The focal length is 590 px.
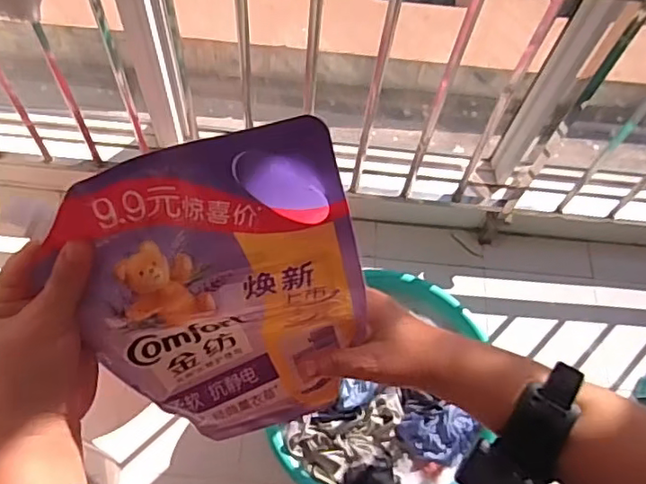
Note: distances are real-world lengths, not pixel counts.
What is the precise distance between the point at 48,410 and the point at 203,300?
10.7 cm

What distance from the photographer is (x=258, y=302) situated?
0.362 meters

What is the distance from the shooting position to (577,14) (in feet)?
3.736

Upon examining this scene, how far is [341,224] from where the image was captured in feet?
1.106

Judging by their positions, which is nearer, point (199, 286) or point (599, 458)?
point (199, 286)

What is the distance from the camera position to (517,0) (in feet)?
5.762

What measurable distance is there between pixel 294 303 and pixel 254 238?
61 mm

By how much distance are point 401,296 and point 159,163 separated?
1090 millimetres

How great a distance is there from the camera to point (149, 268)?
0.338 metres

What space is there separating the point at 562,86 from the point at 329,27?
93.1 centimetres

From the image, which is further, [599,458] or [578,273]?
[578,273]

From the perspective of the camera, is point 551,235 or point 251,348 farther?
point 551,235

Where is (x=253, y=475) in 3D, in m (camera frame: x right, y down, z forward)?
(-0.159, 0.533, 1.352)

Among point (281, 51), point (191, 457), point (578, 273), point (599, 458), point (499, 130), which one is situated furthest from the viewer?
point (281, 51)

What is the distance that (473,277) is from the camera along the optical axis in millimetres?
1611

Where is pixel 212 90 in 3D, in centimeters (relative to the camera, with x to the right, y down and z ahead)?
(-35.3, -48.4, 185.5)

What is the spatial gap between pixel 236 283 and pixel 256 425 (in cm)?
16.7

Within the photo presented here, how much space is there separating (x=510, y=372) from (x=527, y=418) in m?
0.032

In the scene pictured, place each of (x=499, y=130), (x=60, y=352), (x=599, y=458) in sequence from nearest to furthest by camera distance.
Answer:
(x=60, y=352), (x=599, y=458), (x=499, y=130)

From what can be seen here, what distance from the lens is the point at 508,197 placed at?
4.912 ft

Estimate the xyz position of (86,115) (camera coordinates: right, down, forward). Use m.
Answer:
(-0.593, -0.318, 1.449)

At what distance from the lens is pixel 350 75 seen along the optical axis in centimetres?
184.7

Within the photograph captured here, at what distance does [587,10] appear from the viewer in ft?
3.635
